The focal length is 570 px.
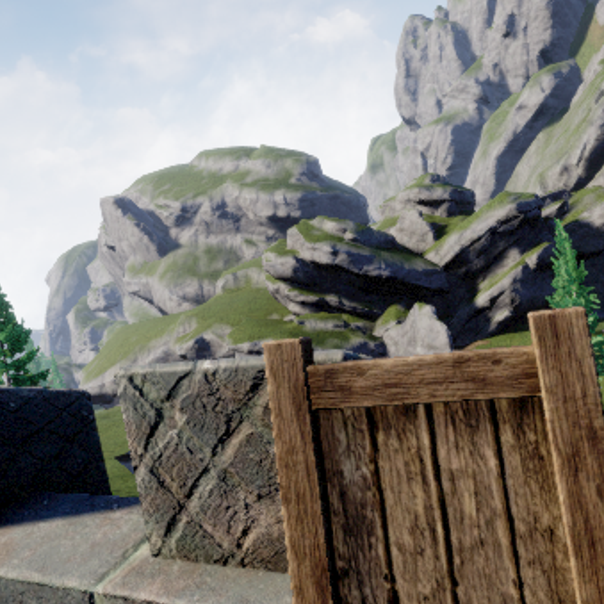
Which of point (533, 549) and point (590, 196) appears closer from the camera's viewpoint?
point (533, 549)

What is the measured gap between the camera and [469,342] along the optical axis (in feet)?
194

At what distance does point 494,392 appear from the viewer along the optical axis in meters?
1.94

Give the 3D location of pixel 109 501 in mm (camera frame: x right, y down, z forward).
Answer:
(-1346, 1373, 3973)

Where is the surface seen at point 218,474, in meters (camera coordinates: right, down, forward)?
(-0.43, 0.85, 2.88)

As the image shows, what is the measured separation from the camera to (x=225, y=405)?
279 centimetres

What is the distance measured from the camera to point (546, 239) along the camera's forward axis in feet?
187

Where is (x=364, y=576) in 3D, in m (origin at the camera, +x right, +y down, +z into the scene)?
(0.21, 0.97, 2.12)

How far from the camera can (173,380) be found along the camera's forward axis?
113 inches

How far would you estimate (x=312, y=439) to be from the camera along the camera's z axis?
2.13 meters

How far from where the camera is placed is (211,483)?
291 cm

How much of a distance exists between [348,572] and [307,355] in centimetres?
79

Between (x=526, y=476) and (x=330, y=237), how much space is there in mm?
56563

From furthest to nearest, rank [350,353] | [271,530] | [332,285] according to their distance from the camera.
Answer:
[332,285]
[271,530]
[350,353]

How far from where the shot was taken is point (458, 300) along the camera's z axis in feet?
196

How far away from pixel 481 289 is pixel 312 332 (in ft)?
57.7

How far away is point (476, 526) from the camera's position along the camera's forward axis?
6.56 feet

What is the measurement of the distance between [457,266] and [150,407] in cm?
5819

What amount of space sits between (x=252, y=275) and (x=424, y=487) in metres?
70.9

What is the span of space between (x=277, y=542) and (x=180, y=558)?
62 cm

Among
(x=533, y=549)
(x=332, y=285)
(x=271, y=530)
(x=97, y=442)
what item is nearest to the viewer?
(x=533, y=549)

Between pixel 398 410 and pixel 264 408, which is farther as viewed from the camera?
pixel 264 408

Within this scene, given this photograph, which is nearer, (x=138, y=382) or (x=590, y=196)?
(x=138, y=382)
